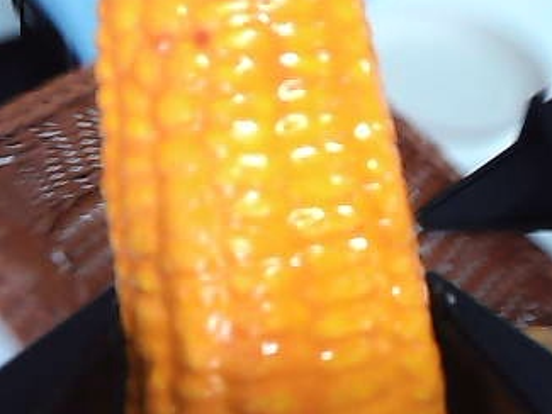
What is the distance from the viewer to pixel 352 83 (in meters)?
0.102

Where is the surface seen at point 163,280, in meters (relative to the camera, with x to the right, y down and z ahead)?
(-0.015, 0.010, 0.102)

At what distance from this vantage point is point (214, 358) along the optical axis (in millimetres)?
98

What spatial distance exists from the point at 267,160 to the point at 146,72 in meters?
0.021

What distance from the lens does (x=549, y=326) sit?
0.380m

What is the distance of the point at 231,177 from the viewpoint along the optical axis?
0.318 feet

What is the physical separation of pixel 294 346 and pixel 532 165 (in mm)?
261

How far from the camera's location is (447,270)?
388 mm

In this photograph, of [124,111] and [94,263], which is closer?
[124,111]

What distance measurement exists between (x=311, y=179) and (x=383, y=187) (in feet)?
0.035

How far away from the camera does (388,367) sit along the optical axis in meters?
0.100

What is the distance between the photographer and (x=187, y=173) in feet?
0.323

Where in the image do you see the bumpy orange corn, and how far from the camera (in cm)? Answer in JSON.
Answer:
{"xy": [262, 179], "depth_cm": 9.7}

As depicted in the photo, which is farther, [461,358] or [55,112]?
[55,112]

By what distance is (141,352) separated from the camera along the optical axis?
0.108 m

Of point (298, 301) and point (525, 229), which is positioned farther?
point (525, 229)

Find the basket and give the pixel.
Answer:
(14, 212)

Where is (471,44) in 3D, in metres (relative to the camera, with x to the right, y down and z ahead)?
(0.203, -0.168, 0.789)
